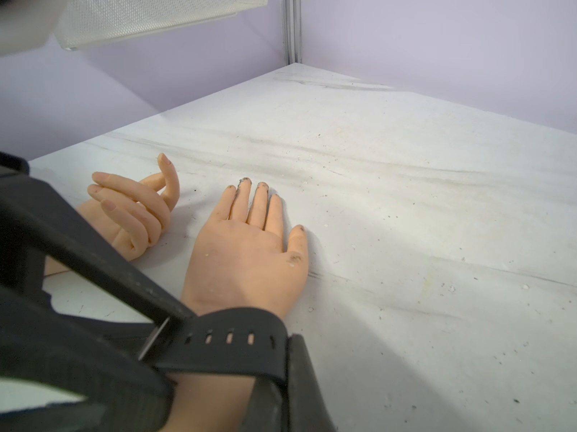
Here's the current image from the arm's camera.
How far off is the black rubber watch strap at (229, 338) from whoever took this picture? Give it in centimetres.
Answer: Roughly 7.7 centimetres.
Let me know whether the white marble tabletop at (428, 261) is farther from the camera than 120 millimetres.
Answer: Yep.
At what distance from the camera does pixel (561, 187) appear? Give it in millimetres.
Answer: Roughly 261 millimetres.
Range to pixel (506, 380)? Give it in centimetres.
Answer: Roughly 15.3 centimetres.
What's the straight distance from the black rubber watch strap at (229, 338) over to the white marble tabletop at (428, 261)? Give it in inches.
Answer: Roughly 7.6 inches.
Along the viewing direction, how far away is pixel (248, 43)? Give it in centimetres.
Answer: Roughly 57.3 centimetres.
